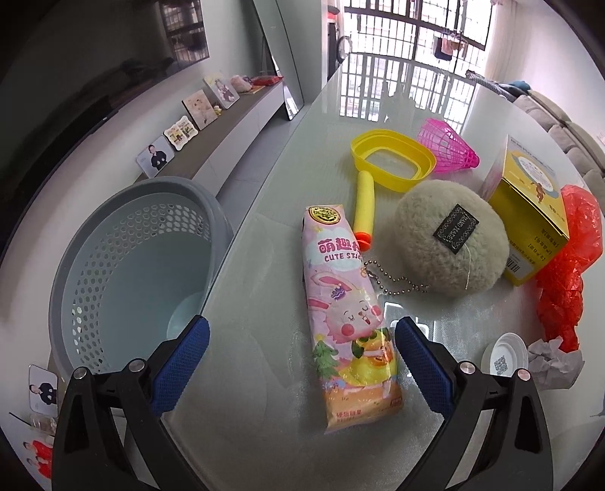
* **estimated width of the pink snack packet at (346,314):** 35 millimeters.
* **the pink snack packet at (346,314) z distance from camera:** 104 millimeters.
